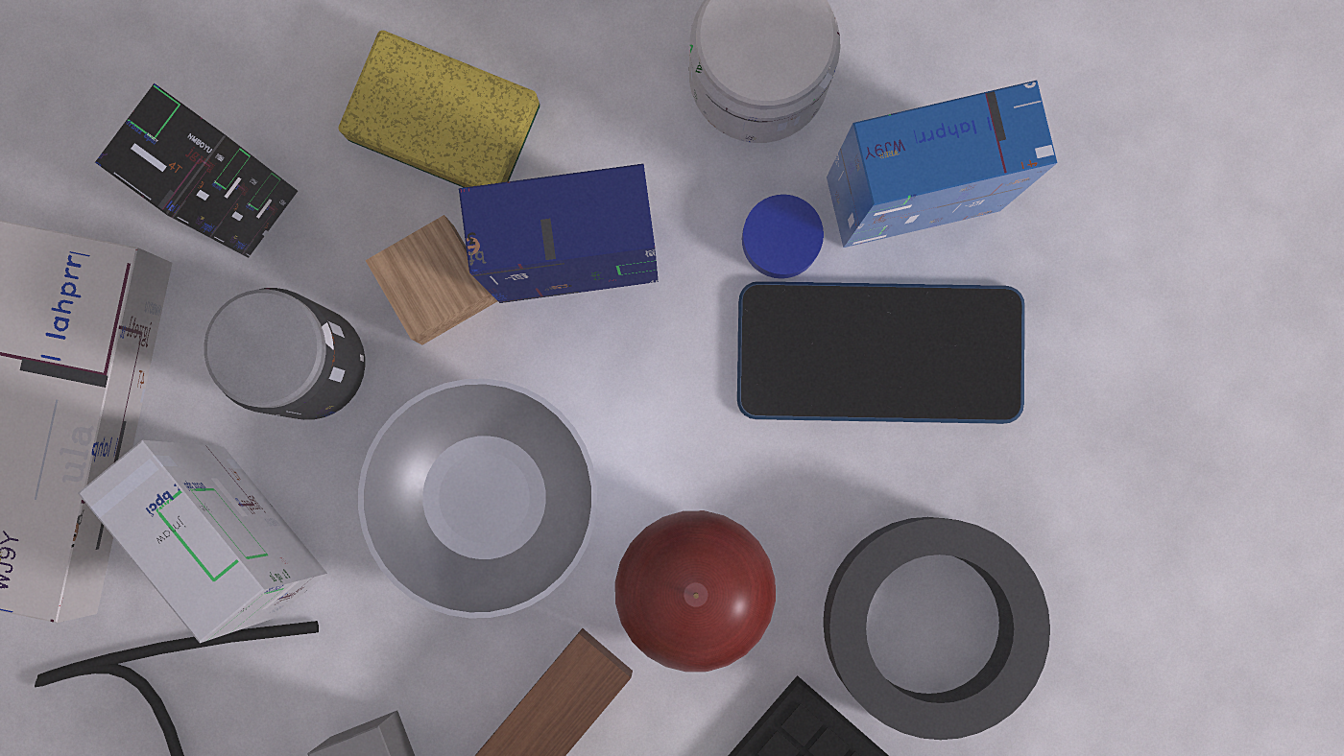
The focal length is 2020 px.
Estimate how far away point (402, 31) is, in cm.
110.2
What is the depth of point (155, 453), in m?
0.926
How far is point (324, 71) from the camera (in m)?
1.101
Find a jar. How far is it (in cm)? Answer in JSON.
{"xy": [283, 355], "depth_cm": 96.6}
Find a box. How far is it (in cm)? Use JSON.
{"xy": [203, 535], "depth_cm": 92.0}
